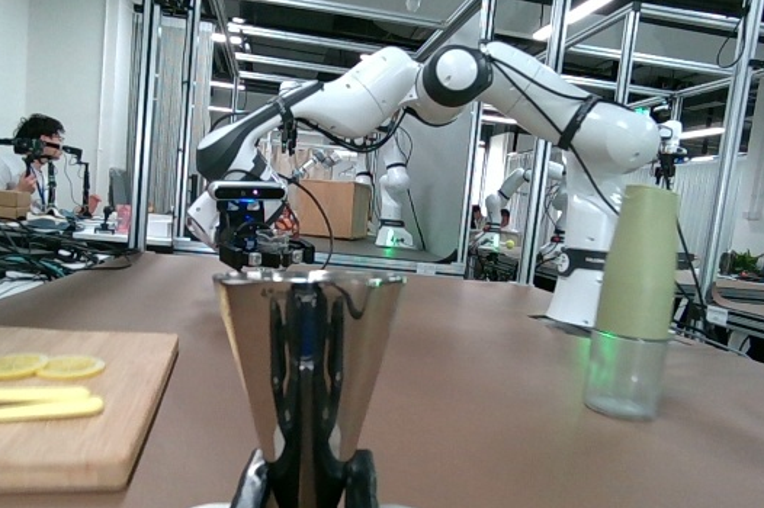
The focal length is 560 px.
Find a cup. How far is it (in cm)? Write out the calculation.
Location: (629, 336)
Edges: (619, 416), (650, 186)
Size in the image = √((650 - 619)² + (416 - 186)²) = 232 px
Physical size ≈ 23.0 cm
Distance = focal length · physical size / size in the image = 560 · 23.0 / 232 = 55.5 cm
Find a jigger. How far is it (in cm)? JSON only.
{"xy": [310, 330], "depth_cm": 11.1}
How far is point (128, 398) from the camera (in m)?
0.44
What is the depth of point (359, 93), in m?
0.96
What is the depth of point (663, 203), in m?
0.54
